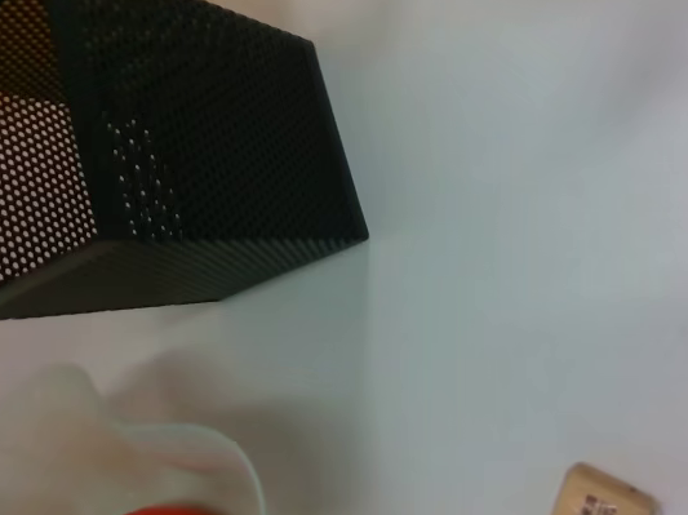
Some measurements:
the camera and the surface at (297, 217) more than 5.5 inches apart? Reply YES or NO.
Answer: YES
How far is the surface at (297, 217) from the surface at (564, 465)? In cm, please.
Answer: 9.9 centimeters
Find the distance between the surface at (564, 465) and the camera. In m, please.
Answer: 0.217 meters
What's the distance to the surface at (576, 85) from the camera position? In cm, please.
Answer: 21.6 centimeters
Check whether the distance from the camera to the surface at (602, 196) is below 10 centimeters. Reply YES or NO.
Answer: NO
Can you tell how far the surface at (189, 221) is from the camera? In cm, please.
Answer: 18.1 centimeters
